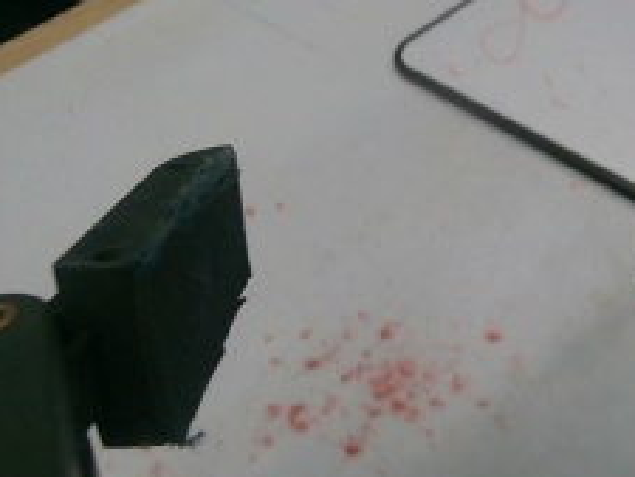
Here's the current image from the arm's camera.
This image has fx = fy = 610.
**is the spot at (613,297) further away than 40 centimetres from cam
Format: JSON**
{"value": false}

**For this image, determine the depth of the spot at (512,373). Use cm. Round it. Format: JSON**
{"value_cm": 17}

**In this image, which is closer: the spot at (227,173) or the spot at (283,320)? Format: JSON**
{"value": "spot at (227,173)"}

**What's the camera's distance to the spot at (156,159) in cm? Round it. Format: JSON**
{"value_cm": 29}

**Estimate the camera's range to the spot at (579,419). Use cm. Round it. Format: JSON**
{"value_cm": 15}

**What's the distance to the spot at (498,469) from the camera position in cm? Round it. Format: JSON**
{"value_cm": 15}

